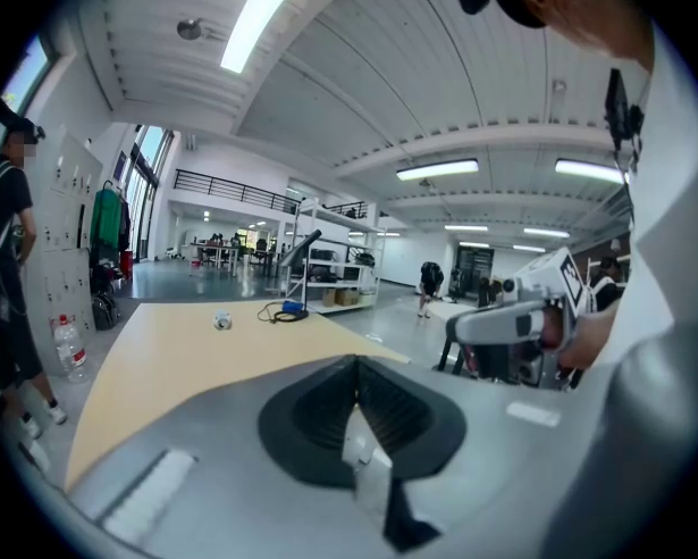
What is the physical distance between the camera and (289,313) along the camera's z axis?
0.935 metres

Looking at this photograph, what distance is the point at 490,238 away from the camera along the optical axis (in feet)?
13.753

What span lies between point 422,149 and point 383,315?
2900 millimetres

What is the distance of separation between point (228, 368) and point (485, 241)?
240.83 inches

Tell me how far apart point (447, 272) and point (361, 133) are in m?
4.486

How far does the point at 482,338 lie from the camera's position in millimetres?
126

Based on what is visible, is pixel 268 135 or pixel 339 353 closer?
pixel 339 353

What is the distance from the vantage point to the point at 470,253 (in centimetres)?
469.9

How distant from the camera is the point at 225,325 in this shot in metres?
0.612

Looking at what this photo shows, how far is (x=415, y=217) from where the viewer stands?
188.90 inches

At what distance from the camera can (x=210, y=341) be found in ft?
1.693

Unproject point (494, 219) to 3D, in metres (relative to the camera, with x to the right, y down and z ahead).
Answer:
(3.940, -1.595, 3.625)

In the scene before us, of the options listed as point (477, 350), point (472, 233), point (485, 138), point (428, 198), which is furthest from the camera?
point (472, 233)

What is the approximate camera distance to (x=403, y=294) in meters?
5.370

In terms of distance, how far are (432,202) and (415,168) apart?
180.1cm

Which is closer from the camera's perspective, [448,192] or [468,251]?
[448,192]

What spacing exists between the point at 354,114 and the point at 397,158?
869mm

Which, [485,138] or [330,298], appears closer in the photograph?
[485,138]

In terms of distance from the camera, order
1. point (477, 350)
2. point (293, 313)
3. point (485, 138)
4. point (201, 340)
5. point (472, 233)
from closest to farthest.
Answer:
point (477, 350)
point (201, 340)
point (293, 313)
point (485, 138)
point (472, 233)

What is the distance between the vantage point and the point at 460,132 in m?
1.361

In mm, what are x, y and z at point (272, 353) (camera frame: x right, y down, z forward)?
(-266, 261, 547)

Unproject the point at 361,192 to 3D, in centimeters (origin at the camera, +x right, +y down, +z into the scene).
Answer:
(27.4, -194.5, 354.7)

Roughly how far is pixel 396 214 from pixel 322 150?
2.924 meters
